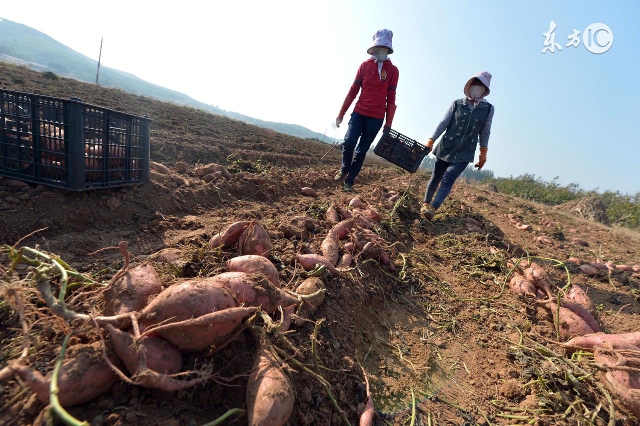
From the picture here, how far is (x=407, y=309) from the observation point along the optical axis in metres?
2.61

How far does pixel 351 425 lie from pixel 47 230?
275cm

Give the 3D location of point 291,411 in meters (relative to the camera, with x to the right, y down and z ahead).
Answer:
(-0.12, 0.84, 1.24)

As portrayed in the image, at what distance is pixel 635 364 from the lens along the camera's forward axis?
1779 mm

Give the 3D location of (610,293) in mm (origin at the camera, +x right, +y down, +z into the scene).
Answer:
(3671, 1015, 3691)

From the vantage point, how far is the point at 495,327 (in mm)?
2479

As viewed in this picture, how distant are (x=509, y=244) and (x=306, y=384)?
431 cm

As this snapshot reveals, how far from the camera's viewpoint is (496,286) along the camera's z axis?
10.1ft

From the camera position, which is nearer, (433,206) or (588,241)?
(433,206)

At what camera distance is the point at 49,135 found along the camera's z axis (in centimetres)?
250

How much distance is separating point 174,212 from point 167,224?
418 mm

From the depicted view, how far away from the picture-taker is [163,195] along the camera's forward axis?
337 centimetres

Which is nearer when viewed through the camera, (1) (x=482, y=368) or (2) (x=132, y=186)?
(1) (x=482, y=368)

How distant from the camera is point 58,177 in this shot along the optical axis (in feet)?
8.45

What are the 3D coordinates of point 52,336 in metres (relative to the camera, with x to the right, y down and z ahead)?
(-1.12, 0.52, 1.23)

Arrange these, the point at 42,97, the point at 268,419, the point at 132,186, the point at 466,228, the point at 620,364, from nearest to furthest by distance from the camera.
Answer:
1. the point at 268,419
2. the point at 620,364
3. the point at 42,97
4. the point at 132,186
5. the point at 466,228

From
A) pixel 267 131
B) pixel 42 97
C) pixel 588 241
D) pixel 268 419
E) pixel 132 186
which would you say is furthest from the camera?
pixel 267 131

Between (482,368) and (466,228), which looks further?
(466,228)

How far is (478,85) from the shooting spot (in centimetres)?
433

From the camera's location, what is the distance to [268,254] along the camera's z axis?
2135mm

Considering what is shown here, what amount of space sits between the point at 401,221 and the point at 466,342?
2.29m

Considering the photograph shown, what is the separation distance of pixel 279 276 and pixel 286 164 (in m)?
6.10

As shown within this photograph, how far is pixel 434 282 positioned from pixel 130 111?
29.0ft
